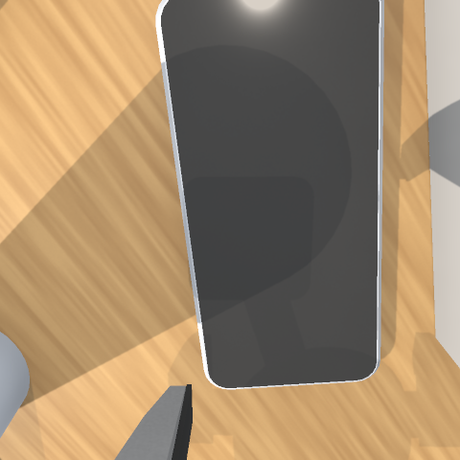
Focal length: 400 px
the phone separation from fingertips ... 7.1 cm
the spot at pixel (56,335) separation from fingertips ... 12.3 cm
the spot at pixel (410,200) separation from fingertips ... 7.8 cm
